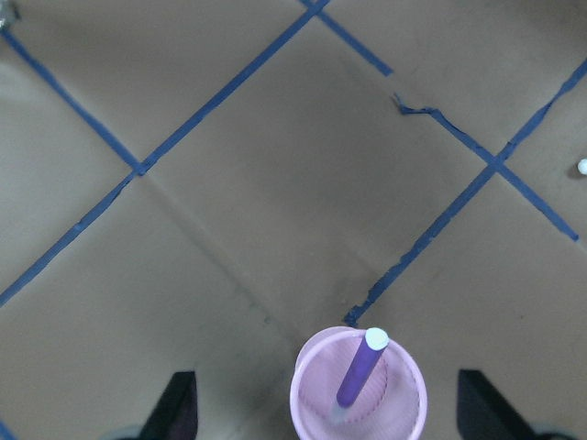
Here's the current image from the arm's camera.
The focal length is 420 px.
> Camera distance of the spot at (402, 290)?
approximately 387 mm
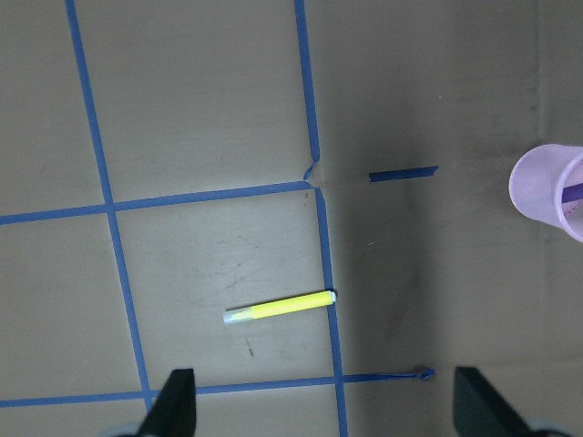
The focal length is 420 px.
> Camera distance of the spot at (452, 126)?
approximately 448 mm
